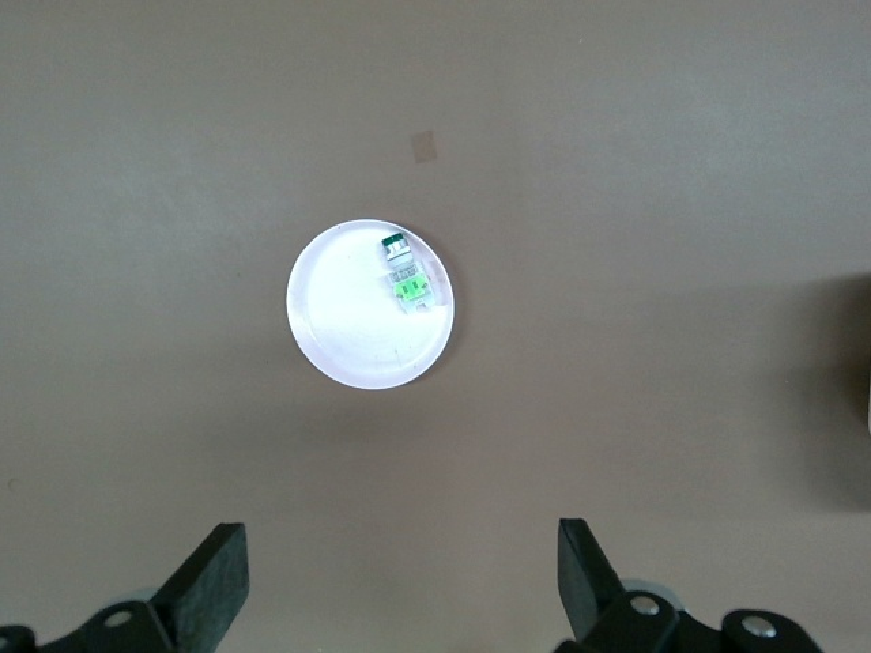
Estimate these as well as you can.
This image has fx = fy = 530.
Operator: how should the end effector move to reach the pink plate at (x=342, y=327), relative to itself
[millimeters]
Robot: 100 millimeters left, 31 millimeters up and 431 millimeters forward.
